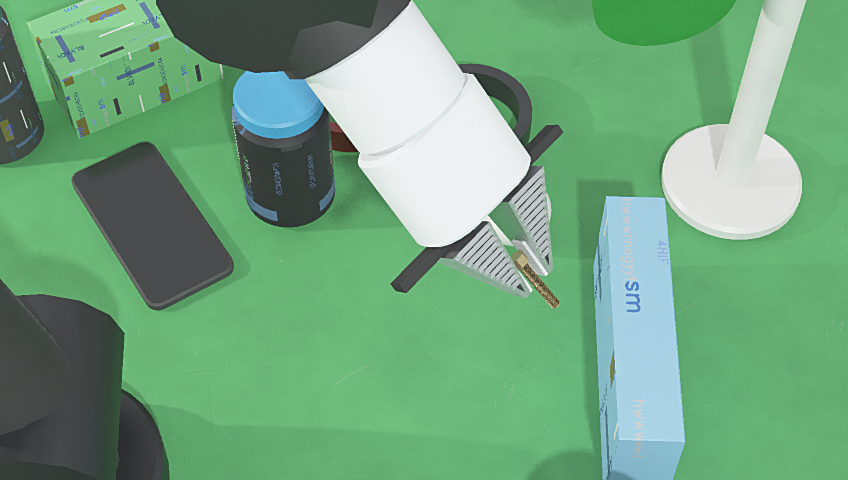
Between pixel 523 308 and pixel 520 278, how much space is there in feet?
0.869

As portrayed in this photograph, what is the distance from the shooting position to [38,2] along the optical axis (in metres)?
1.190

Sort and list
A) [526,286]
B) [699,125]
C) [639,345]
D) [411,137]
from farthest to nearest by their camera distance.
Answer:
[699,125]
[639,345]
[526,286]
[411,137]

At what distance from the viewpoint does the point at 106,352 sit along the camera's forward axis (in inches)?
33.31

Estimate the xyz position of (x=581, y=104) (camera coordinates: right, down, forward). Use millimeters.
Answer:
(127, -110, 1124)

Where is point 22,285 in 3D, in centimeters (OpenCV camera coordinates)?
(-29.5, 3.3, 102.3)

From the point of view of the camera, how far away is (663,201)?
95.7 cm

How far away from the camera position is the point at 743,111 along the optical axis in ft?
3.250

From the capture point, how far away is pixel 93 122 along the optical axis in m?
1.097

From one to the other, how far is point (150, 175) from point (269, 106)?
0.510 feet

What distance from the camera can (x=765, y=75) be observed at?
0.954 m

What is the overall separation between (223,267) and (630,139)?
33.7 cm

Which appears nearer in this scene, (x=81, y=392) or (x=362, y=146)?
(x=362, y=146)

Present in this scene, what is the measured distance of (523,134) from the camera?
1075 millimetres

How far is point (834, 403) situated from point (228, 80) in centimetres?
53.6

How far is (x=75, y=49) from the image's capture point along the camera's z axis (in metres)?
1.064

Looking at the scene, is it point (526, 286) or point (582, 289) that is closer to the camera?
point (526, 286)
